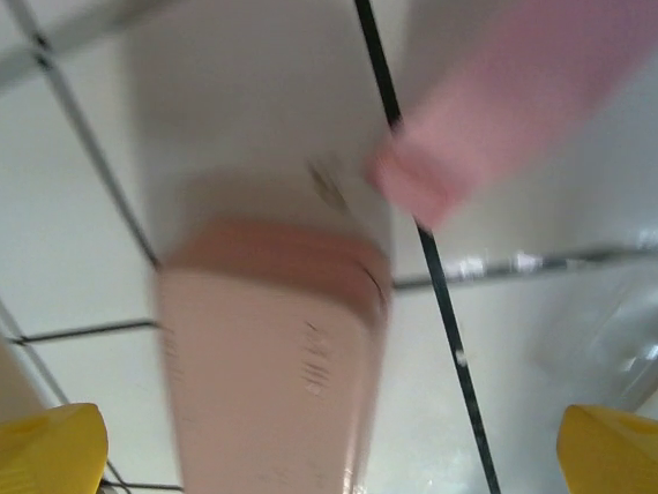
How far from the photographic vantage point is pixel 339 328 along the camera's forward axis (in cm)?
11.7

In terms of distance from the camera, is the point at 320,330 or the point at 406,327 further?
the point at 406,327

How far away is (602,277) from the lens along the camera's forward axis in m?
0.122

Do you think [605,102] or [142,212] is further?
[142,212]

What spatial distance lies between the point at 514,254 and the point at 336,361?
0.057 metres

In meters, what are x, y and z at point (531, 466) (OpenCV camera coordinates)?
(0.072, 0.078, 0.158)

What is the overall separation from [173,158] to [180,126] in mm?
11

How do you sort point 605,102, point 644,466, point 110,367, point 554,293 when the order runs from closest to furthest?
point 644,466 < point 605,102 < point 554,293 < point 110,367

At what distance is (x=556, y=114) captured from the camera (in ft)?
0.355

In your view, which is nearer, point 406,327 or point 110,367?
point 406,327

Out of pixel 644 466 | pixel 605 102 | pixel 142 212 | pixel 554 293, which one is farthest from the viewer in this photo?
pixel 142 212

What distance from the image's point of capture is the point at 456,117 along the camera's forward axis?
4.52 inches

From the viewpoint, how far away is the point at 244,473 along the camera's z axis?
157 millimetres

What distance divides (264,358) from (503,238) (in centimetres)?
7.4

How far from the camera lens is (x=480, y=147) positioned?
11.6 centimetres

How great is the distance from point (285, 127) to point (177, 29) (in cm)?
4.0

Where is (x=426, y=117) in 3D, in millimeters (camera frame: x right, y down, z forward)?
(25, -33, 117)

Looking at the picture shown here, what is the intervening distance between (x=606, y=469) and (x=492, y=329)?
0.061 meters

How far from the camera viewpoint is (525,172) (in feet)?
0.382

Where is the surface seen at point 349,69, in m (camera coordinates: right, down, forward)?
(0.005, -0.045, 0.118)

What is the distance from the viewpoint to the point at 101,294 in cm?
18.5

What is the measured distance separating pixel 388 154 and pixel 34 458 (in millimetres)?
101

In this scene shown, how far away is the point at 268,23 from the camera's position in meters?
0.119
